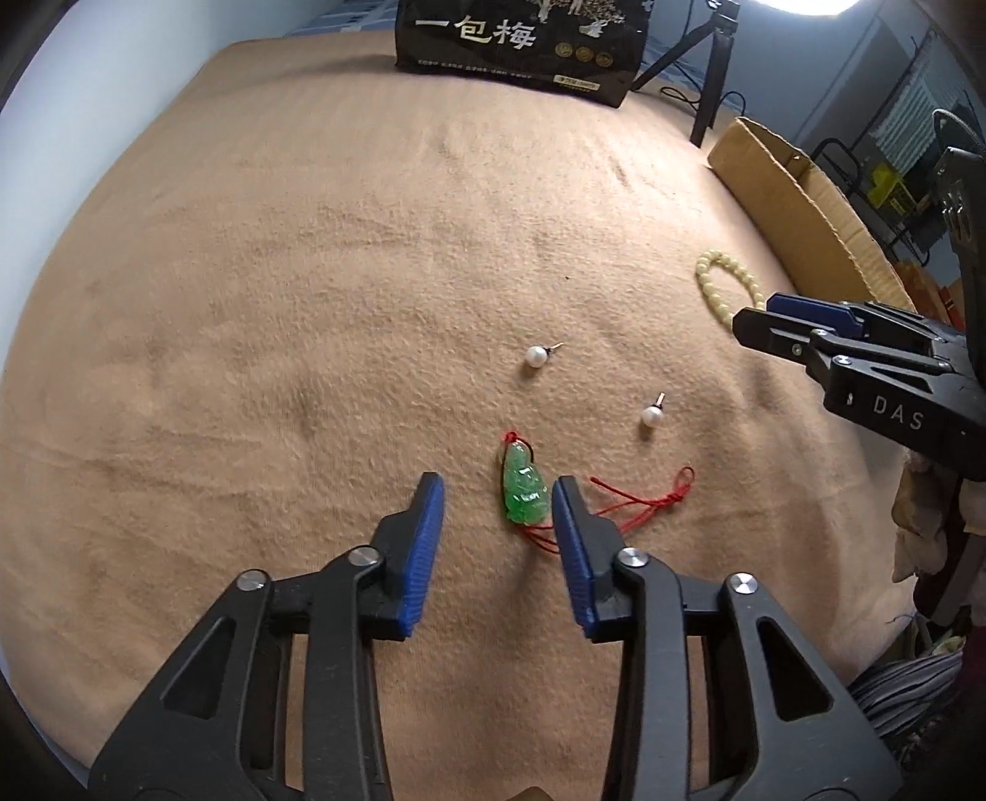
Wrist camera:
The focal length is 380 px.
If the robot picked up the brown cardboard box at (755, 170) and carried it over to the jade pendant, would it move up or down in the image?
down

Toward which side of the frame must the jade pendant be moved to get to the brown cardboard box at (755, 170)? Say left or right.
right

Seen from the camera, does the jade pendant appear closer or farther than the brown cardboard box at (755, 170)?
closer

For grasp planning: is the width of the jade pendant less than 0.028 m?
yes

